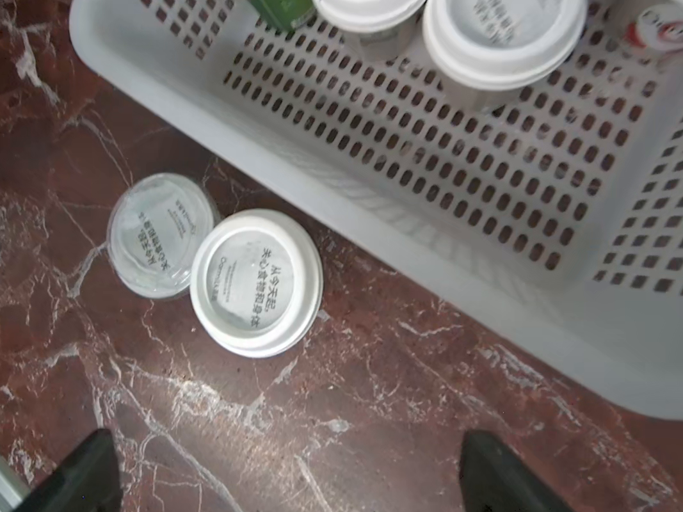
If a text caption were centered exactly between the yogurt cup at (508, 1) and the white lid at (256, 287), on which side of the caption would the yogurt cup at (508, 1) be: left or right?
Right.
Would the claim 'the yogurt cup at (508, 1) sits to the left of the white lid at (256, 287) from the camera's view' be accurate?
No.
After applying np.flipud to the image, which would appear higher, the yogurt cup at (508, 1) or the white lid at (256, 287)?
The white lid.
